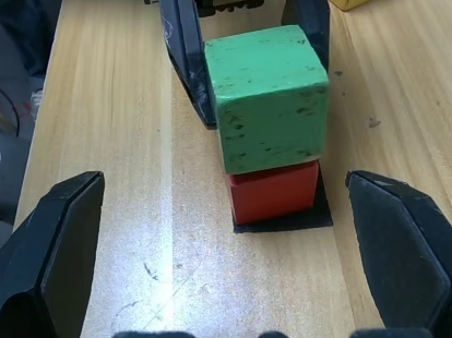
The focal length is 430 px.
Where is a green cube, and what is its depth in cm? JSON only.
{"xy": [270, 82], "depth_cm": 14.5}
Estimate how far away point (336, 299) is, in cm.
18.4
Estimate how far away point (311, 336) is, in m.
0.178
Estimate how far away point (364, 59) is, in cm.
25.8
